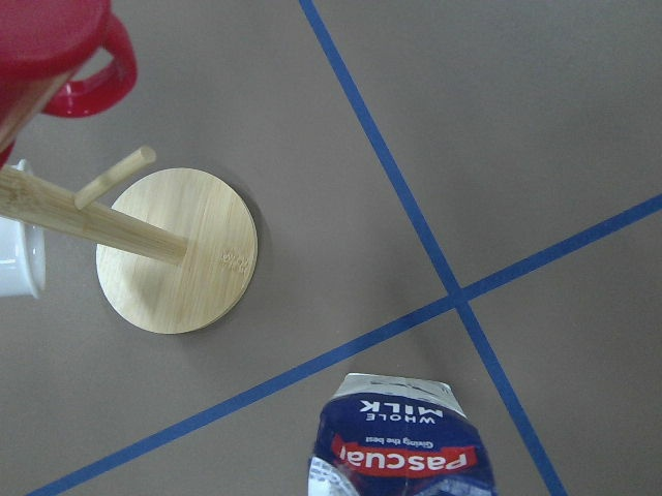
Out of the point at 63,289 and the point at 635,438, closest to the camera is the point at 635,438.
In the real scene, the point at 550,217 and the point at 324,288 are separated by 17 centimetres, point to point.
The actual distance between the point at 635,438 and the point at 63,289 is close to 42 centimetres.
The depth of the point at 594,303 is 32 centimetres.
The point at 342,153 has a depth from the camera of 36 centimetres.
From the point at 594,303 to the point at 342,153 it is 20 centimetres.
